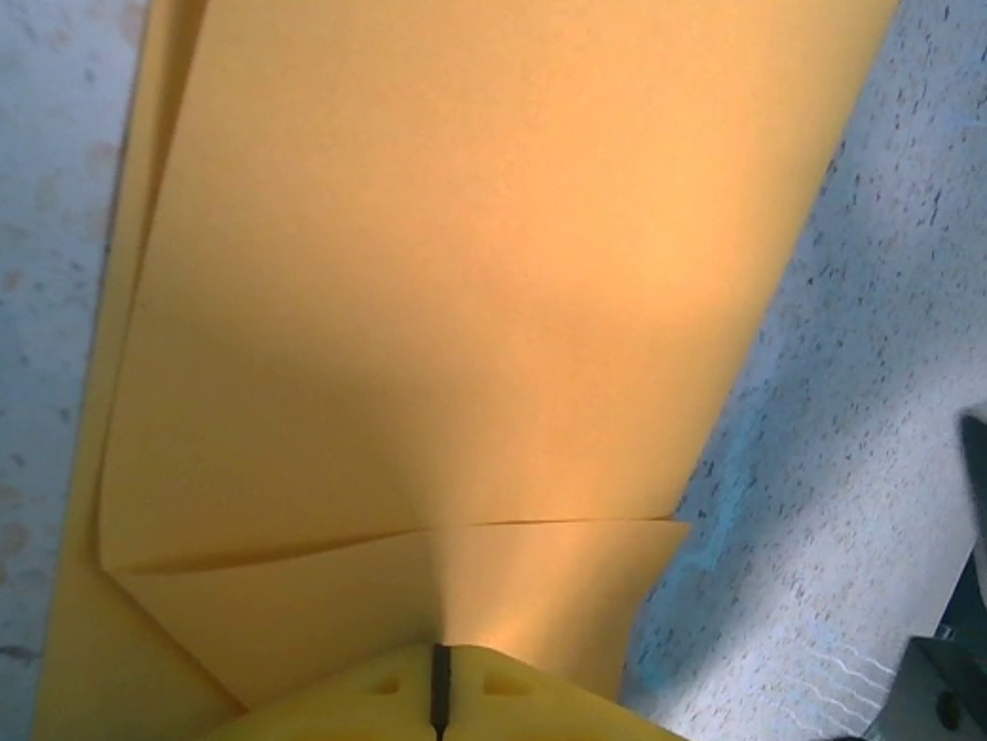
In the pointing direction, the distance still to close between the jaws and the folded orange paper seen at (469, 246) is 0.006m.
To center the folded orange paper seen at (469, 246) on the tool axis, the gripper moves 0.003m to the right and 0.054m up.
